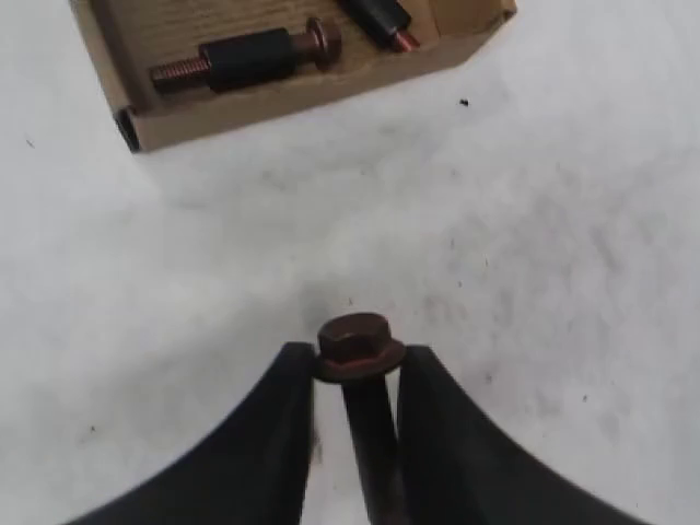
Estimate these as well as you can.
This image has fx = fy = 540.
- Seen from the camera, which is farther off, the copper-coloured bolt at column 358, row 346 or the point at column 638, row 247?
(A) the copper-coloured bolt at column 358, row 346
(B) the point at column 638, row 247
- (B)
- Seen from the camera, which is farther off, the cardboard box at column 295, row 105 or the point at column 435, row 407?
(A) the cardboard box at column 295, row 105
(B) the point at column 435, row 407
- (A)
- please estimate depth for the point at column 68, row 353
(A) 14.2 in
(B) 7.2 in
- (B)
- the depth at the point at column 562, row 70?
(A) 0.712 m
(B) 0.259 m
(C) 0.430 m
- (B)
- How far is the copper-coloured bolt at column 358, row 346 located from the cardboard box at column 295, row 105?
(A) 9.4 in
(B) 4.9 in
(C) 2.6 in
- (B)
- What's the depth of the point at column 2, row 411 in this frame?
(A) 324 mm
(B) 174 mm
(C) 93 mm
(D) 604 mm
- (B)
